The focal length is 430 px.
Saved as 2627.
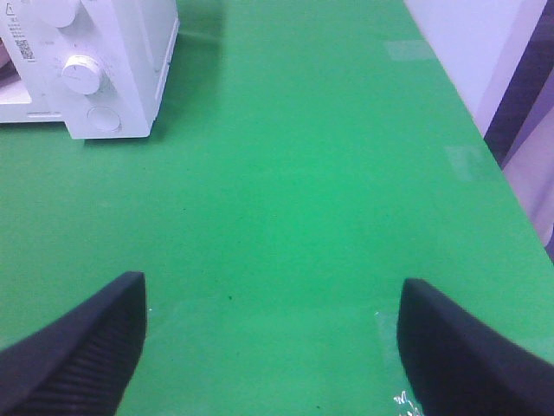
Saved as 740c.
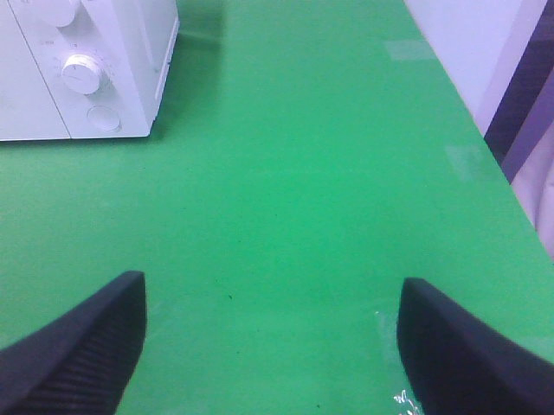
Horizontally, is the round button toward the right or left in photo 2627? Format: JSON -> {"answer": "left"}
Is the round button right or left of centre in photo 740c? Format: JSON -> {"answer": "left"}
